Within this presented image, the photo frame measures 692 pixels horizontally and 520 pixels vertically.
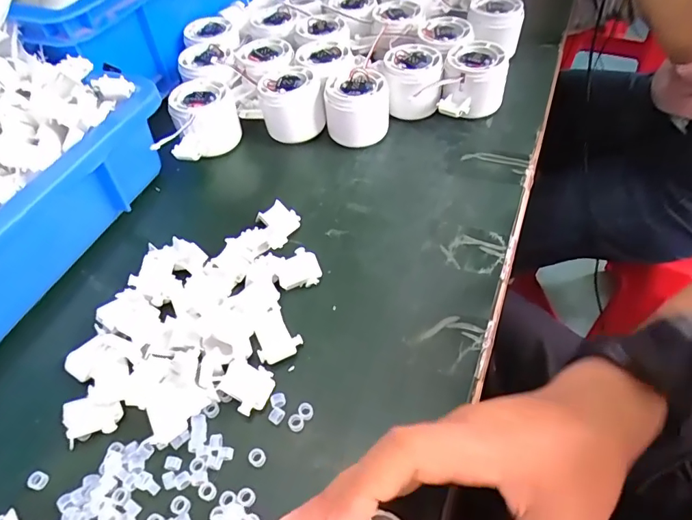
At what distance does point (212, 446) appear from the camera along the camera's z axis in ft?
0.907

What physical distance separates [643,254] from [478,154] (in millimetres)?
434

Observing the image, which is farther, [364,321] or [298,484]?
[364,321]

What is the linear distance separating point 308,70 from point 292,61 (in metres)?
0.031

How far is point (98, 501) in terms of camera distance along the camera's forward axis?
0.856ft

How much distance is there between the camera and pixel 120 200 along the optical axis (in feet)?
1.237

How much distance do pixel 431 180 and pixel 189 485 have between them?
0.296 metres

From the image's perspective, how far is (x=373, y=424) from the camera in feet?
0.935

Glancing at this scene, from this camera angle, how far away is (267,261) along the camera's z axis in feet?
1.169

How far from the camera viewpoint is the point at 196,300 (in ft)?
1.100

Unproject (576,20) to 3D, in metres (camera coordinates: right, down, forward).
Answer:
(0.693, -0.720, 1.439)

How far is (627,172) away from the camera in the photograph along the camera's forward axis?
2.318ft

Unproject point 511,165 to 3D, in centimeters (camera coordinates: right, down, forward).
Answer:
(14.6, -8.4, 42.3)

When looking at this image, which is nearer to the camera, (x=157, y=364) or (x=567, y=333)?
(x=157, y=364)

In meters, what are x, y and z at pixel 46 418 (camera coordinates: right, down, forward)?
(-0.188, 0.099, 0.299)

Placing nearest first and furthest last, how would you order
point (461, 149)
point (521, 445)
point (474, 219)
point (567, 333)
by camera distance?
point (521, 445) < point (474, 219) < point (461, 149) < point (567, 333)

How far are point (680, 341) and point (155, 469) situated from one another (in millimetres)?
276

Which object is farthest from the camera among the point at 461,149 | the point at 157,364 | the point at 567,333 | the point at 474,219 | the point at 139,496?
the point at 567,333

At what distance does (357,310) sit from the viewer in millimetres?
334

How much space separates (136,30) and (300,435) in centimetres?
39.9

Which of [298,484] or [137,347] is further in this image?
[137,347]

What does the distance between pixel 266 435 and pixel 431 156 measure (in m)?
0.284

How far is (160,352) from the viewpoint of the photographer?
31.2 centimetres
